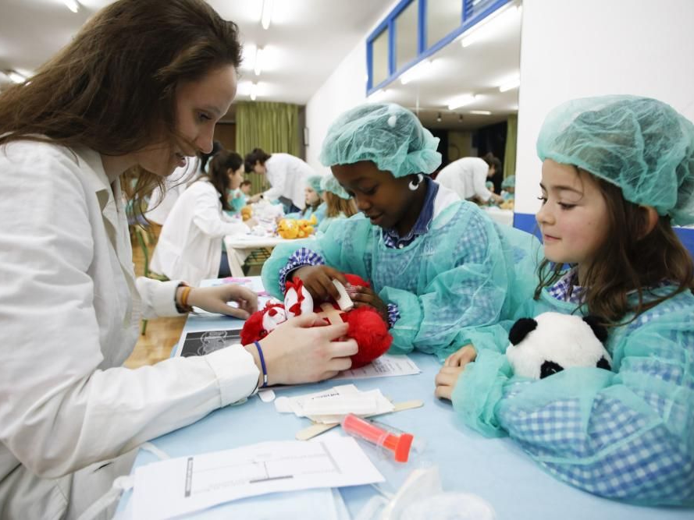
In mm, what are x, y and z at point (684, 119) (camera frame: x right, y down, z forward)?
(612, -255, 776)

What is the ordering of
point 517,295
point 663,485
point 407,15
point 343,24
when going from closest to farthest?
point 663,485 < point 517,295 < point 407,15 < point 343,24

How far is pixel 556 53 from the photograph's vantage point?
2124mm

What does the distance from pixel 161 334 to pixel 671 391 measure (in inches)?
138

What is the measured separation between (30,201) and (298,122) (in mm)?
10735

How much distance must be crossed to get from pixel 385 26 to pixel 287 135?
20.2 feet

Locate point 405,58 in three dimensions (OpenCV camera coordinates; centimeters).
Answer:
(58, -198, 428)

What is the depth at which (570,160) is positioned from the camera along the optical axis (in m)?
0.82

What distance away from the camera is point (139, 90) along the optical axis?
0.85 metres

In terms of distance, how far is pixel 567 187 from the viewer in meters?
0.85

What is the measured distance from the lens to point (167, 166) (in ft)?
3.46

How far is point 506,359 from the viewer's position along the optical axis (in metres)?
0.84

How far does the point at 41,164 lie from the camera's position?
75 cm

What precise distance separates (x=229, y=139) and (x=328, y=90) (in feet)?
15.9

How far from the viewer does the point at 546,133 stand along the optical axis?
0.88 m

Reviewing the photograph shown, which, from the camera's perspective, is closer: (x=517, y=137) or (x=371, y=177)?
(x=371, y=177)

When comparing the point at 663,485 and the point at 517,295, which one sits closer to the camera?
the point at 663,485

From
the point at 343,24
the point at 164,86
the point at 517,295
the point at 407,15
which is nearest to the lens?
the point at 164,86

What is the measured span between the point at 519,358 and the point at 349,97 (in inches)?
245

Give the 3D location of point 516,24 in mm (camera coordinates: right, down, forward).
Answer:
(959, -1333, 2449)

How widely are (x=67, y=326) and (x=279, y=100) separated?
10494 millimetres

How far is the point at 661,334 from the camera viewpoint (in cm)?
68

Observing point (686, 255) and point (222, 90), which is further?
point (222, 90)
